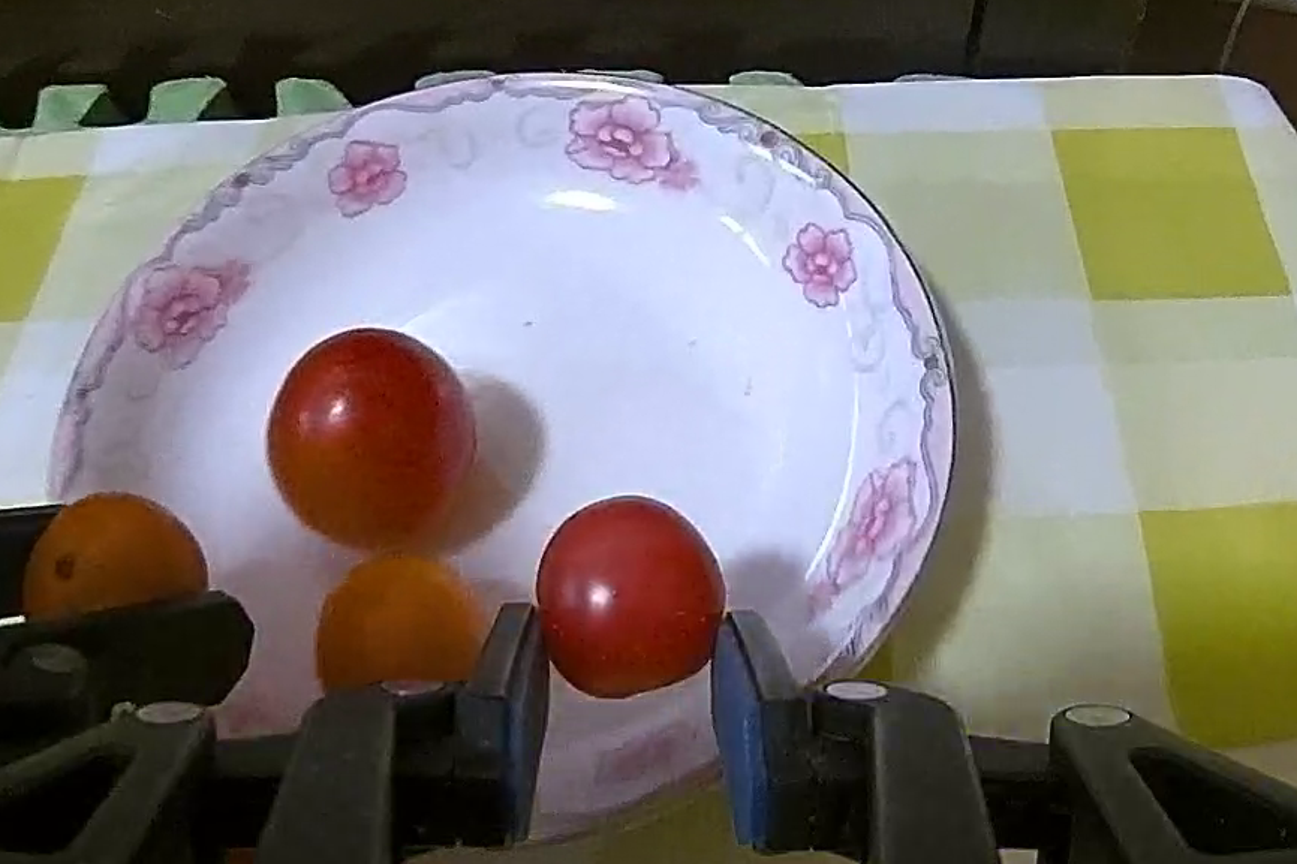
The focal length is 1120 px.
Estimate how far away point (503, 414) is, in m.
0.246
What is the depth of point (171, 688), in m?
0.149
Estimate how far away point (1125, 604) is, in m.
0.211
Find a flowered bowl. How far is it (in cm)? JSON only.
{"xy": [667, 306], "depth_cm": 25.6}
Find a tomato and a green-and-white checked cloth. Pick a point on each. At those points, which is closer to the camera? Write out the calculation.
Tomato: pixel (632, 604), depth ≈ 14.1 cm
Green-and-white checked cloth: pixel (1207, 509), depth ≈ 22.0 cm
Depths: 14.1 < 22.0
Closer: tomato
